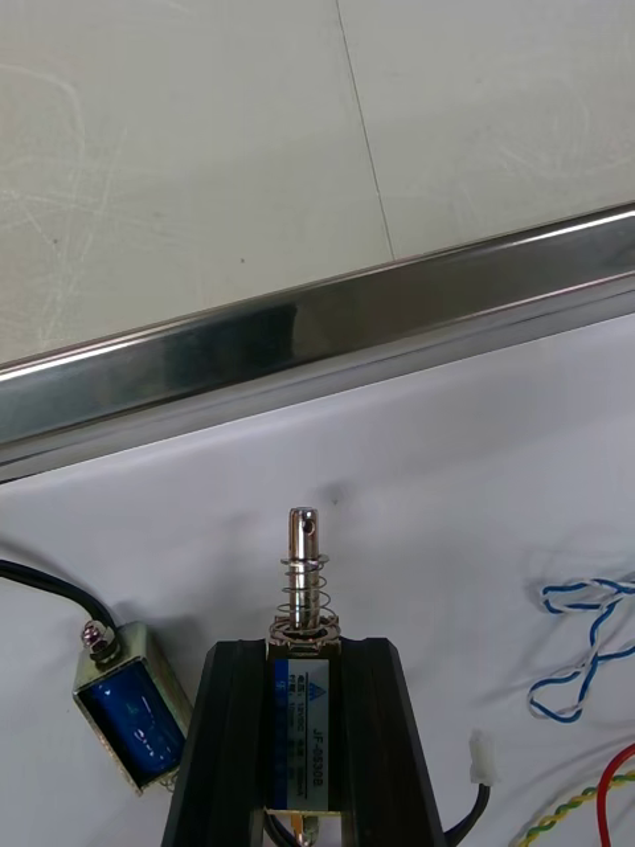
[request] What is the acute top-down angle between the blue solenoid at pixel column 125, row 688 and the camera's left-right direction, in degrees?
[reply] 63 deg
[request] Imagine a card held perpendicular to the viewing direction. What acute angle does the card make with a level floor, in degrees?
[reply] 14 deg
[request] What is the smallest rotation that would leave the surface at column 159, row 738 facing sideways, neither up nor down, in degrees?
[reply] 86 deg
